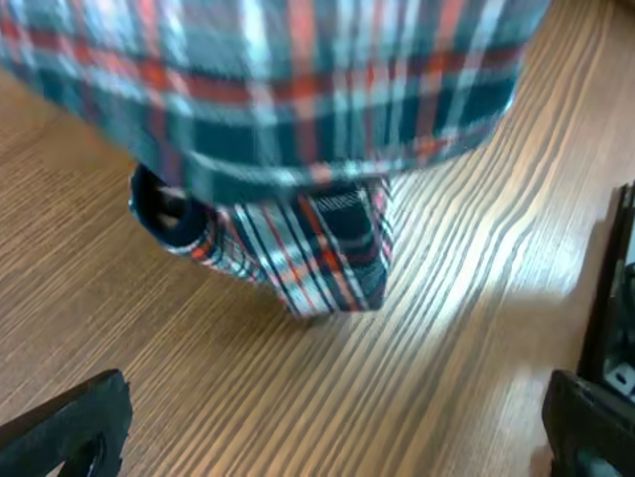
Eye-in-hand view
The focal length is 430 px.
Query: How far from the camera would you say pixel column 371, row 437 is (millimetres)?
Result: 262 millimetres
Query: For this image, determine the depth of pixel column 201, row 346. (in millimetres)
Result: 252 millimetres
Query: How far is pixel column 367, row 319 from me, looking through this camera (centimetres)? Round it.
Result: 29 centimetres
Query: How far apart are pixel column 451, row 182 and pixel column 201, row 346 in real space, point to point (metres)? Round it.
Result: 0.24 metres
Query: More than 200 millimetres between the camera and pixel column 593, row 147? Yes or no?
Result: yes
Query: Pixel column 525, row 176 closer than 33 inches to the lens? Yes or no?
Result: yes
